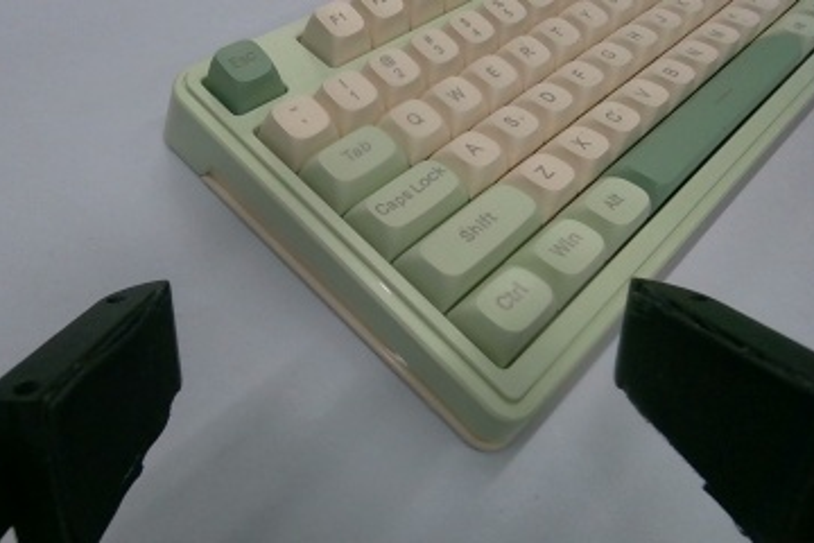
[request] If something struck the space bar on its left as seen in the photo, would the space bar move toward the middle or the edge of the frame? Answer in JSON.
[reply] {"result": "the edge"}
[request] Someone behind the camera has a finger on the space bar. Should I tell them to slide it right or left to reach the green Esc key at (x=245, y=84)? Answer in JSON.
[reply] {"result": "left"}
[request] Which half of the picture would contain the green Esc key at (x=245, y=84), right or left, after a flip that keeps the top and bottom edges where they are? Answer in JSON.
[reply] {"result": "right"}
